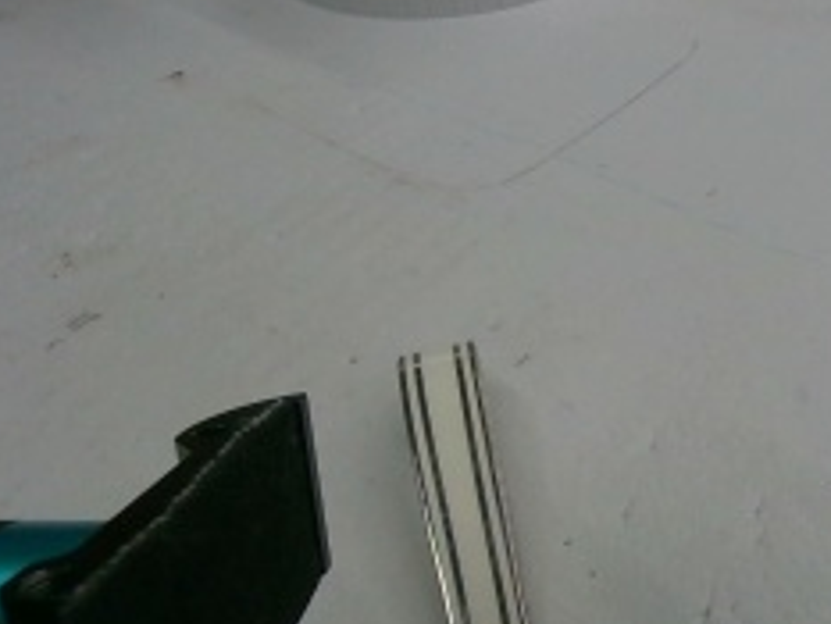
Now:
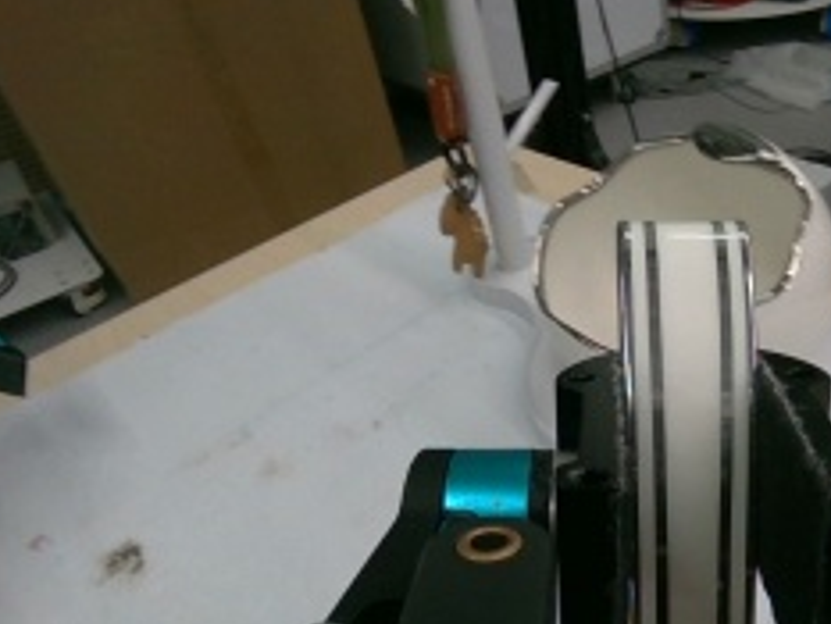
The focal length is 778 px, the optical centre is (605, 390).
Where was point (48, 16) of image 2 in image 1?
out of view
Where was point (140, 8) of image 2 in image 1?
out of view
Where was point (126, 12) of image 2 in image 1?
out of view
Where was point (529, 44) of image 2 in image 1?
out of view
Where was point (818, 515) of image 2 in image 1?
on the gripper
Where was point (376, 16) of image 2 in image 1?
out of view
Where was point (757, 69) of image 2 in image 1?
out of view
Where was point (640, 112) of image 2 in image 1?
out of view
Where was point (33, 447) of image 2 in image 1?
out of view
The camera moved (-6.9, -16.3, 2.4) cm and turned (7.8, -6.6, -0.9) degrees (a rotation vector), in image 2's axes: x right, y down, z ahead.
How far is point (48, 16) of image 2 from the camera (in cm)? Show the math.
Same point in image 1: out of view, so can't triangulate
Depth by eye: about 138.0 cm
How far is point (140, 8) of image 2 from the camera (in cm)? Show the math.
Same point in image 1: out of view, so can't triangulate
Depth by eye: about 145.2 cm
